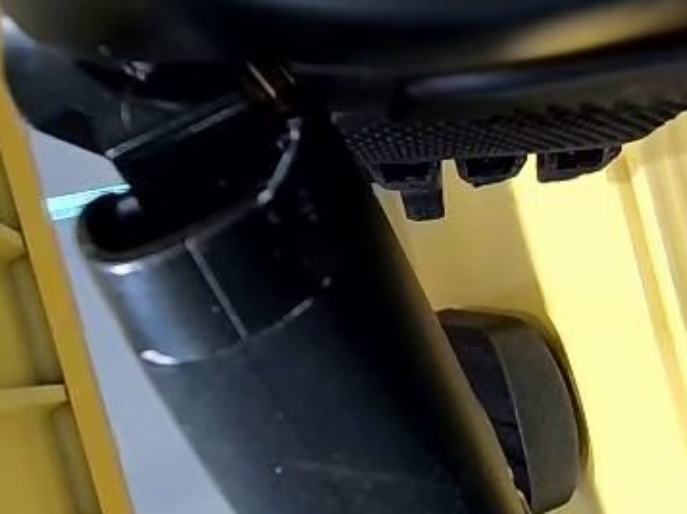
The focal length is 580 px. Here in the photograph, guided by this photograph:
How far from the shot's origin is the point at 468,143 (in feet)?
0.269

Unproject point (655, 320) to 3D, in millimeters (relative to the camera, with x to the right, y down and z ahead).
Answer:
(139, 28, 243)

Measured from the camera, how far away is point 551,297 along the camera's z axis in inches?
12.83

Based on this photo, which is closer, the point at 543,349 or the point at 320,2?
the point at 320,2

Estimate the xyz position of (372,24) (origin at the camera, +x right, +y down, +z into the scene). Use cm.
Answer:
(0.3, -2.0, 5.2)

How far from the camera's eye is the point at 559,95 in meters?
0.061

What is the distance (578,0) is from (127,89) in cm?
4.1

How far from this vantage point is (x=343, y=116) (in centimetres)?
6.7

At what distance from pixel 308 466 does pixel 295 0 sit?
4.6 cm

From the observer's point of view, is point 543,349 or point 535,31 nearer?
point 535,31

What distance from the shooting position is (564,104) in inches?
2.54

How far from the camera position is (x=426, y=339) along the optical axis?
7.0 centimetres

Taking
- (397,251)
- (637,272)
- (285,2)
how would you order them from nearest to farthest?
(285,2) < (397,251) < (637,272)

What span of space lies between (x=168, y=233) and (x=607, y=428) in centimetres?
29.9

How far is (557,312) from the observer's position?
32.1cm

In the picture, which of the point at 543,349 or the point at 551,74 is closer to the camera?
the point at 551,74

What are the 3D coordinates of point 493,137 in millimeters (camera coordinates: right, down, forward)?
(20, -16, 78)

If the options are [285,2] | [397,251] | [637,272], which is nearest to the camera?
[285,2]

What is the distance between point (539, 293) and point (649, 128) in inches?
10.87

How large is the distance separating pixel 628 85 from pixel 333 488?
0.054m

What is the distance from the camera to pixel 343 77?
5.7 centimetres

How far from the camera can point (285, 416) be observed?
6.2 centimetres

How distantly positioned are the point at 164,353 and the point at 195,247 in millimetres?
12
